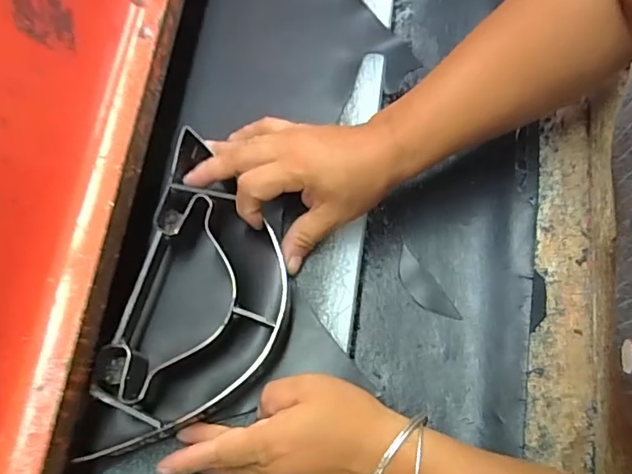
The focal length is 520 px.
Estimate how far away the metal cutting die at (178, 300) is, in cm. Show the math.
Opposite edges: (198, 135), (74, 464)
Physical size ≈ 26.3 cm
Apparent size = √((198 - 74)² + (464 - 135)²) = 352 px
Distance = focal length × physical size / apparent size = 520 × 26.3 / 352 = 38.9 cm
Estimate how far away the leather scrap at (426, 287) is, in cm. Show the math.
Opposite edges: (402, 246), (459, 320)
Physical size ≈ 8.1 cm
Apparent size = √((459 - 402)² + (320 - 246)²) = 93 px
Distance = focal length × physical size / apparent size = 520 × 8.1 / 93 = 45.3 cm
